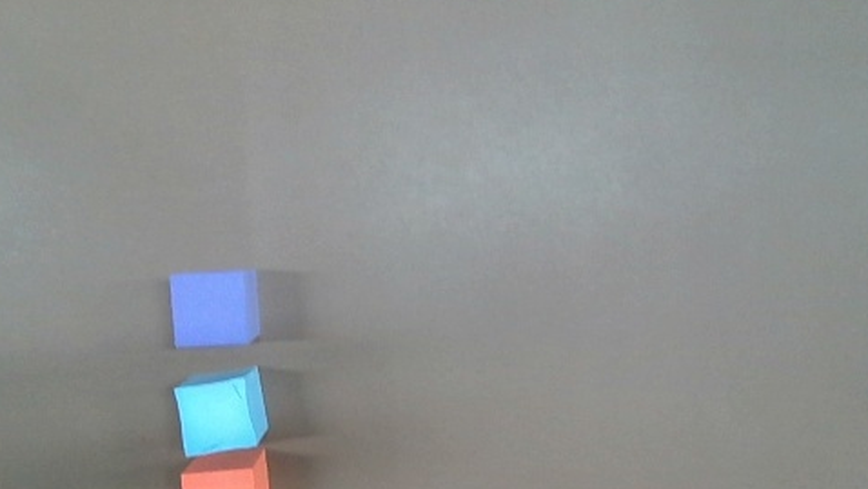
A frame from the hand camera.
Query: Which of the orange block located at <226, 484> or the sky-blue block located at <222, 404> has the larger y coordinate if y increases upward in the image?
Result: the sky-blue block
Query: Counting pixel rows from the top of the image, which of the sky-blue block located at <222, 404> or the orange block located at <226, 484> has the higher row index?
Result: the orange block
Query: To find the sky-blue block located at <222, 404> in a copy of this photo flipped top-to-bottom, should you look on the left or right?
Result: left
